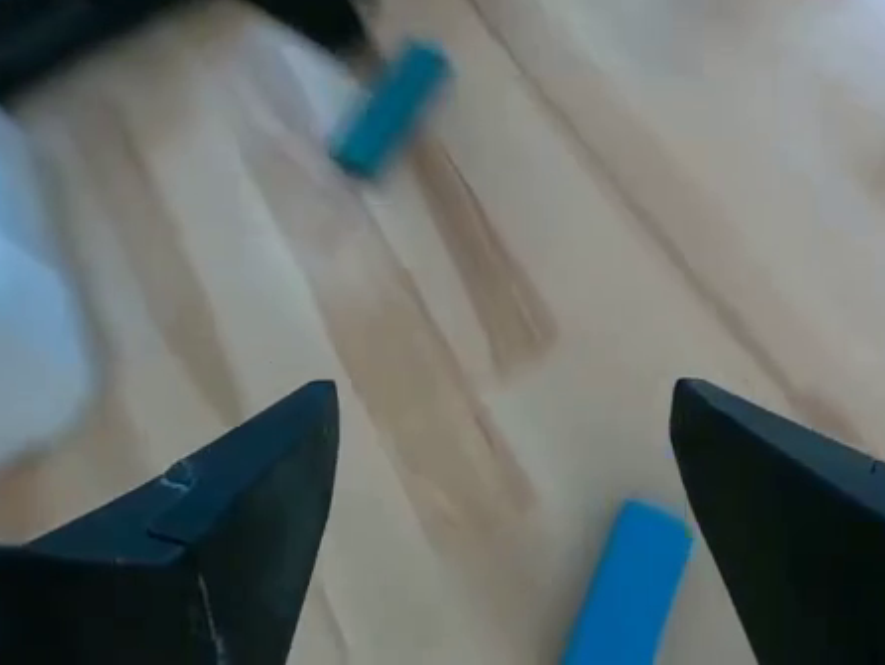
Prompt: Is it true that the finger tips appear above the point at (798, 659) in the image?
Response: Yes.

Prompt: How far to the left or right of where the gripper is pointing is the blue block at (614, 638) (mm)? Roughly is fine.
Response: Right 40mm.

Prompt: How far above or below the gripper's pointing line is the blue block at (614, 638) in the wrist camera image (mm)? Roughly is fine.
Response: Down 120mm.

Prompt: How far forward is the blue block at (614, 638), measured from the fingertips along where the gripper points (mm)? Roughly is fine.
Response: 61mm.

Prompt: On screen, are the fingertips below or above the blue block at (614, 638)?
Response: Above.

